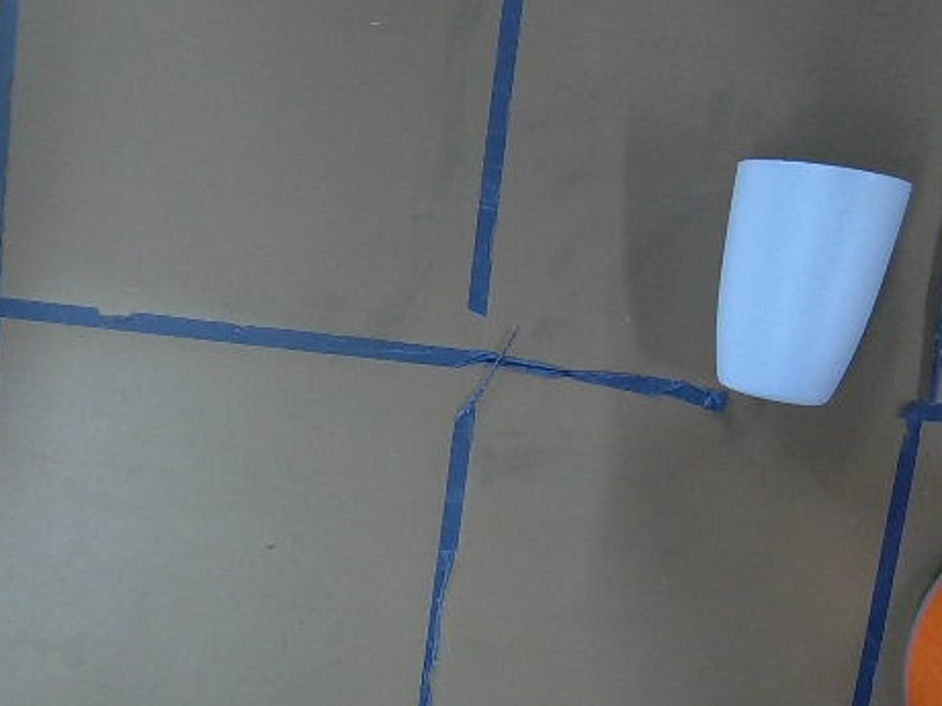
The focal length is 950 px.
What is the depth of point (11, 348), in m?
0.480
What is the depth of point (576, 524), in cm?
50.5
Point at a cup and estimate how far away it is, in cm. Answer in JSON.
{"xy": [811, 226], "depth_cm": 42.0}
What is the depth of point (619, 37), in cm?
47.2
